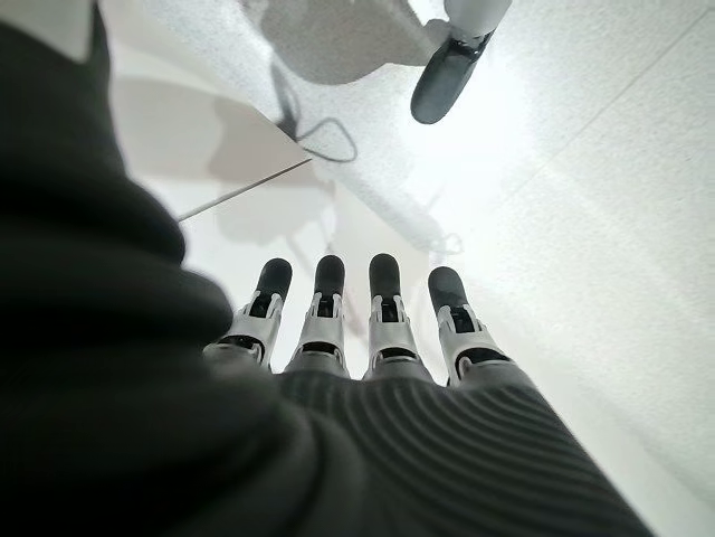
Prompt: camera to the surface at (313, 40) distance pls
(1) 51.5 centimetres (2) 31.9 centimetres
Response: (1) 51.5 centimetres

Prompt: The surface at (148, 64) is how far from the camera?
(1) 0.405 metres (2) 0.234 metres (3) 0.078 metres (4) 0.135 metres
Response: (1) 0.405 metres

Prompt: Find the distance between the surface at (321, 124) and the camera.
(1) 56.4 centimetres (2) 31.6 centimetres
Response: (1) 56.4 centimetres

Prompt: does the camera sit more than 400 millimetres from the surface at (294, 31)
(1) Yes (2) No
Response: (1) Yes

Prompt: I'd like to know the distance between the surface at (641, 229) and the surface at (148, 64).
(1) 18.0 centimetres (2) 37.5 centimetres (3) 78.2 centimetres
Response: (3) 78.2 centimetres

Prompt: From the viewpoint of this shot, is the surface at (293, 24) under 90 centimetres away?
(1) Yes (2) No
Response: (1) Yes

